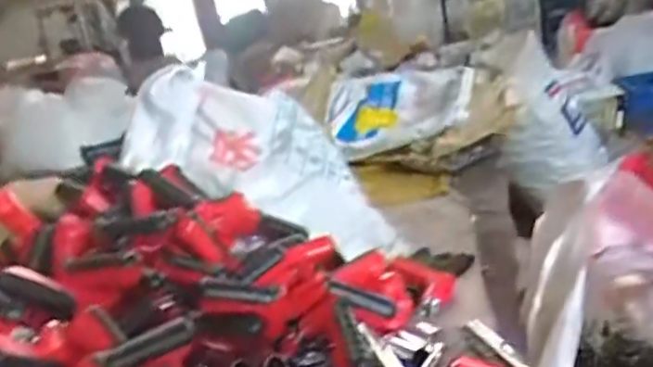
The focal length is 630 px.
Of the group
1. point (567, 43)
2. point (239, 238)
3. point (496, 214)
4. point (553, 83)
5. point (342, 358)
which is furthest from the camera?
point (567, 43)

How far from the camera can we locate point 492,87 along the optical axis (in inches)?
72.42

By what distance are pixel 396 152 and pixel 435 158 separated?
0.104m

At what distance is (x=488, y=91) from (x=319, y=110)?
23.23 inches

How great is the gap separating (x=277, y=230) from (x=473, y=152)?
0.797 metres

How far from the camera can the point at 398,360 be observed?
717 mm

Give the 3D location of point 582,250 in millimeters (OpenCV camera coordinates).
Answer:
(335, 88, 828)

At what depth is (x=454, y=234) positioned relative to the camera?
4.078 feet

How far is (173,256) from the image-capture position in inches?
35.01

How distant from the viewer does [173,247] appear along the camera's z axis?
0.910 meters

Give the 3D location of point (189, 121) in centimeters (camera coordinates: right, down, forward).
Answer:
(-28.0, -12.6, 129.3)

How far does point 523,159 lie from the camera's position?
200.9cm

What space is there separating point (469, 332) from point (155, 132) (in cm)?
73.3

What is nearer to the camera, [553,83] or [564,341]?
[564,341]

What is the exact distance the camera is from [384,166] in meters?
1.740

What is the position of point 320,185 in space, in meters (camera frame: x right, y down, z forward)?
(-0.011, 0.004, 1.113)

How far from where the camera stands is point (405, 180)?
1474 millimetres

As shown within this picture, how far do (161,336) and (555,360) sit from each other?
458 millimetres

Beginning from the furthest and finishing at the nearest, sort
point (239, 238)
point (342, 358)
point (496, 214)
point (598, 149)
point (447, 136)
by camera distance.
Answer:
1. point (598, 149)
2. point (447, 136)
3. point (496, 214)
4. point (239, 238)
5. point (342, 358)

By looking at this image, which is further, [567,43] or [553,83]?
[567,43]

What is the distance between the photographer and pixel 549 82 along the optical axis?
6.686 ft

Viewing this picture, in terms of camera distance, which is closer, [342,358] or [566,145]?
[342,358]

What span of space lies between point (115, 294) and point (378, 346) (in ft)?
1.044
